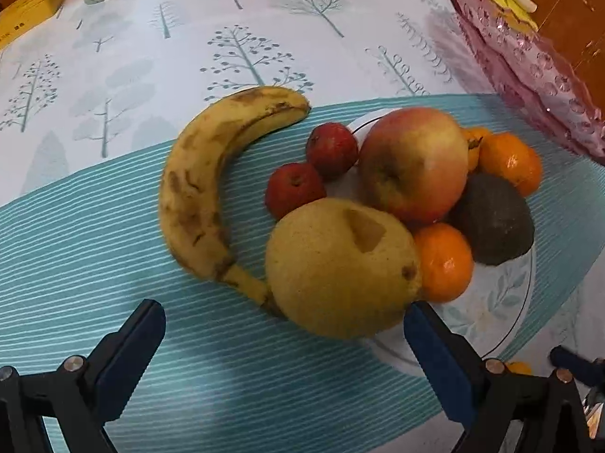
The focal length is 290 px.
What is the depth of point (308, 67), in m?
0.217
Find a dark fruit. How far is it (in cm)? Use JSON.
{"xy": [294, 186], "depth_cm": 14.8}
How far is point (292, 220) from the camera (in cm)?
12.0
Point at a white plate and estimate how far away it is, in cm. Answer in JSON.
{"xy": [490, 311], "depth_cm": 15.9}
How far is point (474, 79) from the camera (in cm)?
24.3
